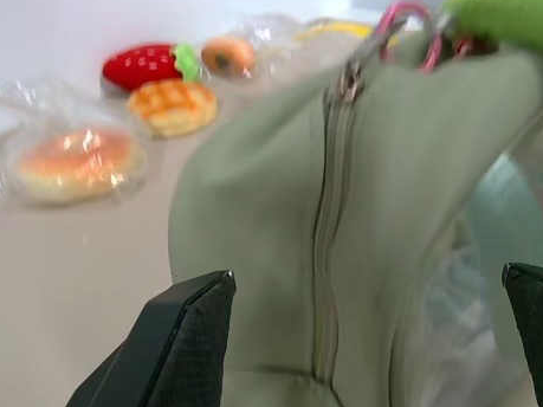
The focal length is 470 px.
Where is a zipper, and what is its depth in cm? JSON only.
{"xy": [341, 97], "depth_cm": 12.4}
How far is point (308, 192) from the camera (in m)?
0.124
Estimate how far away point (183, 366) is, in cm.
7.1
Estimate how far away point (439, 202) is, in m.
0.106
